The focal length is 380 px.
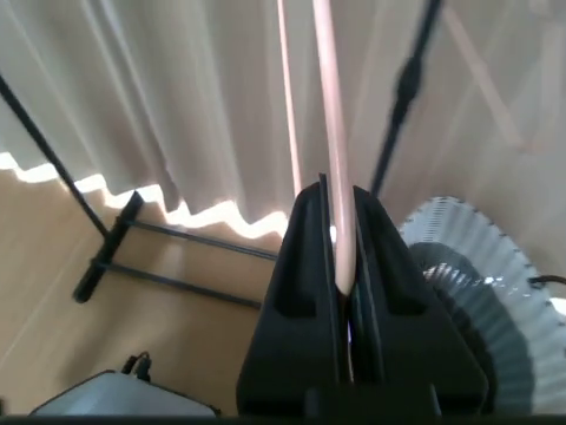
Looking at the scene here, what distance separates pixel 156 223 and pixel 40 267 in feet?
1.131

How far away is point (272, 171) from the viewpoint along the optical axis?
1012 mm

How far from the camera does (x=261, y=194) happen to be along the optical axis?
3.605ft

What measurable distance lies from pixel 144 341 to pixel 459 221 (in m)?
0.857

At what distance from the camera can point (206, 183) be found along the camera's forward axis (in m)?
1.106

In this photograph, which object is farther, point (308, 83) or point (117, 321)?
point (117, 321)

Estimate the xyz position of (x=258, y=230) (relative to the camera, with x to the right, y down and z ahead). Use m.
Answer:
(-0.073, 0.057, 1.202)

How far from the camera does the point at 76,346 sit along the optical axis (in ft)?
3.438

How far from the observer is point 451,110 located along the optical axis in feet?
2.406

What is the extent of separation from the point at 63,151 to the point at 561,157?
4.207 ft

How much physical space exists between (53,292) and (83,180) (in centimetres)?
35.3

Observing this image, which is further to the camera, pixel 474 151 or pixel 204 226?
pixel 204 226

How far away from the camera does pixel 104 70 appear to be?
81.8 centimetres

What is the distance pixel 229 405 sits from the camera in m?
0.972

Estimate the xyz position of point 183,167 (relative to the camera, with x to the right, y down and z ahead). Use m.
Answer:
(-0.263, -0.121, 1.036)

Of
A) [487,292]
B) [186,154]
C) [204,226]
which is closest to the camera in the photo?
[487,292]

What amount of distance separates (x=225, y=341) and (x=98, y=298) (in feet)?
1.277

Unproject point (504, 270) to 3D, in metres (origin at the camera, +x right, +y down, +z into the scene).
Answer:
(0.437, 0.115, 0.723)

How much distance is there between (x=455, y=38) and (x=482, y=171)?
0.368m

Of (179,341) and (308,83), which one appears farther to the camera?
(179,341)

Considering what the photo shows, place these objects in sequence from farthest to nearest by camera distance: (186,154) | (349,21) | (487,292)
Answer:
(186,154), (487,292), (349,21)

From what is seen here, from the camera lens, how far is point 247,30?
0.667 m

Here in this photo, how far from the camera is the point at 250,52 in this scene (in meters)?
0.705
